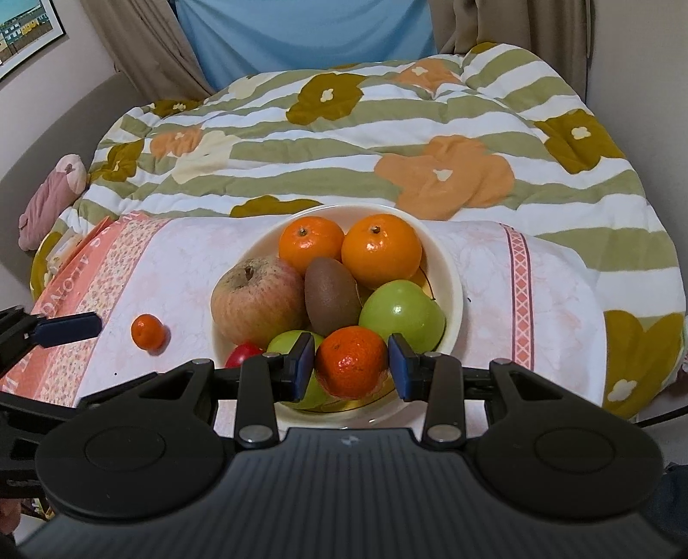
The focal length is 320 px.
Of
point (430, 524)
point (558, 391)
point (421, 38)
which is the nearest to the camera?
point (430, 524)

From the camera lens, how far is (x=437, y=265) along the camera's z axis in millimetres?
239

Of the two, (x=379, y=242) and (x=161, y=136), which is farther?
(x=161, y=136)

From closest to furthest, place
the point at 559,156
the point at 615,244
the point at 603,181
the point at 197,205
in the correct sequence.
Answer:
the point at 615,244
the point at 603,181
the point at 559,156
the point at 197,205

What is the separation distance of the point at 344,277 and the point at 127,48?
1788mm

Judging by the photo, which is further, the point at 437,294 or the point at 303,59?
the point at 303,59

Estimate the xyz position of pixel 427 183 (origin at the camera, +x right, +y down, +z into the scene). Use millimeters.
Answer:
(150, -160, 588)

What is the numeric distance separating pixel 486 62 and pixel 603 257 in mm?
739

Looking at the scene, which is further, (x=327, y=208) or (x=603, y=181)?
(x=603, y=181)

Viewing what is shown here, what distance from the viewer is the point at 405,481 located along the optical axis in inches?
1.76

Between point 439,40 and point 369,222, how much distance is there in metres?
1.145

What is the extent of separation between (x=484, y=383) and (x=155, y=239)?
0.446 m

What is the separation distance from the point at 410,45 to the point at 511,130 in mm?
853

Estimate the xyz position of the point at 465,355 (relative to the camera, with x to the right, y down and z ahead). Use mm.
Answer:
(85, 65, 218)

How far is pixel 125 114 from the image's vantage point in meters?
1.061

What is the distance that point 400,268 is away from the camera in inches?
9.11

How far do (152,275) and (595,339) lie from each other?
0.461 metres

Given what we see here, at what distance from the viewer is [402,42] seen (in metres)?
1.122

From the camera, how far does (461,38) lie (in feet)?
2.805

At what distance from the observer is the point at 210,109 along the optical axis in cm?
114.3

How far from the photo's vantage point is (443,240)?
282 millimetres

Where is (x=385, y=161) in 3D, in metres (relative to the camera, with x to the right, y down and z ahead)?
(0.077, -0.223, 0.654)

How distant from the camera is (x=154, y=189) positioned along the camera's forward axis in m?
0.894
